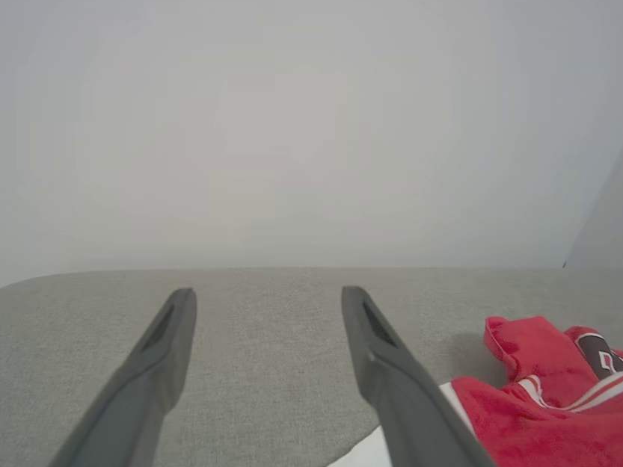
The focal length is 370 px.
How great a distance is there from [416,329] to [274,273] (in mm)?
168

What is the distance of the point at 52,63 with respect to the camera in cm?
42.1

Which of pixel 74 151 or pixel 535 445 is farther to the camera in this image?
pixel 74 151

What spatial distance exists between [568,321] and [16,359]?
0.523 meters

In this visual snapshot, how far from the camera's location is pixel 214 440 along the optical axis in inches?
9.53

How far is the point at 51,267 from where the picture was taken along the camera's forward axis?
0.561 metres

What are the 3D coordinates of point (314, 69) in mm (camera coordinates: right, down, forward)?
(4, -225, 504)

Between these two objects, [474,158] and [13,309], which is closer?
[13,309]

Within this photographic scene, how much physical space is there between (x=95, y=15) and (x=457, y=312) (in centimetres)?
52.9

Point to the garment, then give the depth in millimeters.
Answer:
(597, 419), 241 millimeters

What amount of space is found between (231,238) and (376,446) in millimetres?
424

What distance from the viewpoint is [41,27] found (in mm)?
398

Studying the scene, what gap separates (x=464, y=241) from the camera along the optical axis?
72.8 cm

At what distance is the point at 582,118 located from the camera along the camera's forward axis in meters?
0.647

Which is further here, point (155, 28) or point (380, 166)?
point (380, 166)

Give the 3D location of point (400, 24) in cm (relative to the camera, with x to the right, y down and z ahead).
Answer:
(11.9, -28.3, 50.3)

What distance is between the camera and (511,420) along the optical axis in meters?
0.256

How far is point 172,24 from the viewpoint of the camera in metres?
0.433
